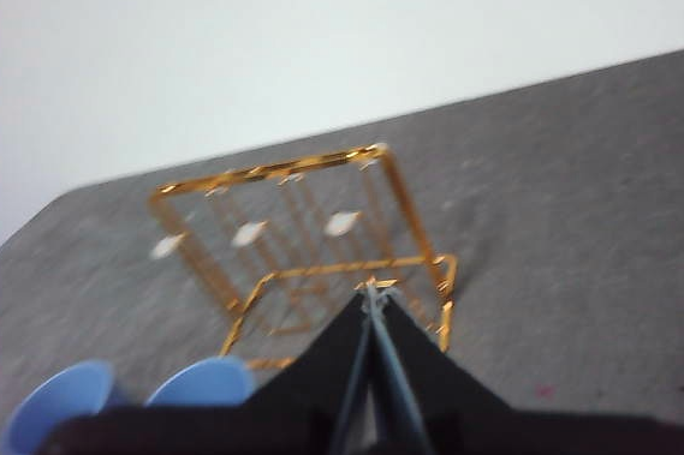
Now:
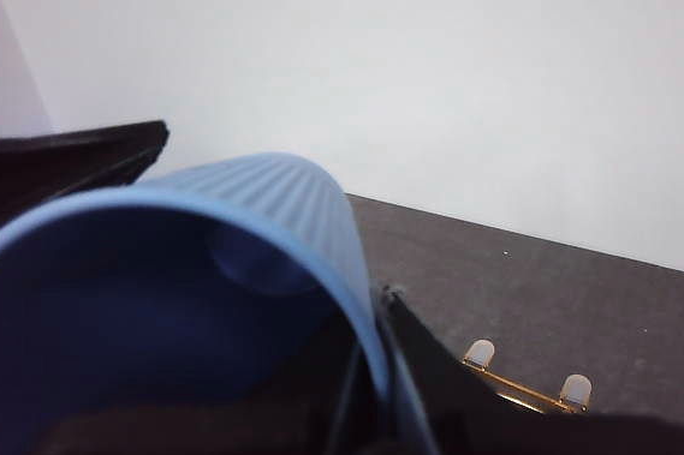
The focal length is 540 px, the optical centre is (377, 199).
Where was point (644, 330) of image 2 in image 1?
[472, 142]
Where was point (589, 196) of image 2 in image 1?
[395, 60]
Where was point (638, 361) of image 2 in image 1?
[471, 163]
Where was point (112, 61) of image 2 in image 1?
out of view
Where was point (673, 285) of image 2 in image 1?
[489, 104]
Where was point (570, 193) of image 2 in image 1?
[380, 65]
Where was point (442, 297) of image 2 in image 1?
[300, 193]
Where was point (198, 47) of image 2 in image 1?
out of view
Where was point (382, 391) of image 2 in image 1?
on the gripper
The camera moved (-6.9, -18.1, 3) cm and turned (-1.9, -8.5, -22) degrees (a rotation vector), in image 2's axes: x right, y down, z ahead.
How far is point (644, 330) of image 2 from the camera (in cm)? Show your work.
Same point in image 1: (472, 142)
Lens distortion: small
Without the rotation = (472, 142) rotated by (1.9, 8.5, 22) degrees = (575, 179)
Shift in y = 179 - 330 = -151 px
Pixels from centre = 179 - 199 = -20 px
Depth = (focal length * move down - pixels from centre * move ahead) / shift = (540 * (-18.1) - (-20) * 3) / (-151) = (-9774 - (-60)) / (-151) = -9714 / (-151) = 64.3 cm
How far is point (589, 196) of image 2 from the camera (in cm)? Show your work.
Same point in image 1: (395, 60)
Lens distortion: small
Without the rotation = (395, 60) rotated by (1.9, 8.5, 22) degrees = (531, 71)
Shift in y = 71 - 196 = -125 px
Pixels from centre = 71 - 199 = -128 px
Depth = (focal length * move down - pixels from centre * move ahead) / shift = (540 * (-18.1) - (-128) * 3) / (-125) = (-9774 - (-384)) / (-125) = -9390 / (-125) = 75.1 cm
